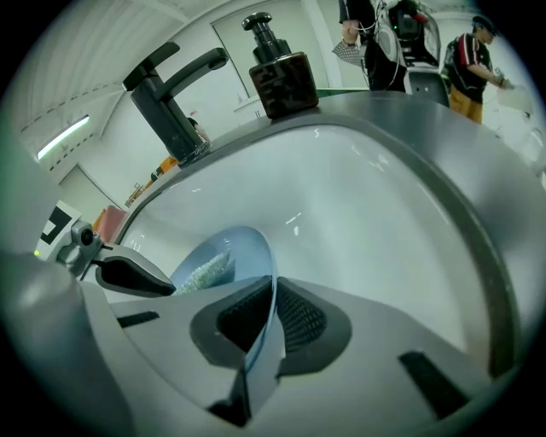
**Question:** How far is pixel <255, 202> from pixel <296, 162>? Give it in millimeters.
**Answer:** Looks like 83 mm.

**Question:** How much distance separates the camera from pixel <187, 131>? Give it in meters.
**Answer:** Pixel <187, 131> sits about 0.156 m away.

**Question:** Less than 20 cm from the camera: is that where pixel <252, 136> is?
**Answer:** yes

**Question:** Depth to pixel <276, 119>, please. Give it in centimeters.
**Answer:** Close to 13.6 cm.

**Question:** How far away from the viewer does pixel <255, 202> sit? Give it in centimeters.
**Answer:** 19.2 cm, roughly.

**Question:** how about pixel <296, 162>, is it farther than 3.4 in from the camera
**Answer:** yes

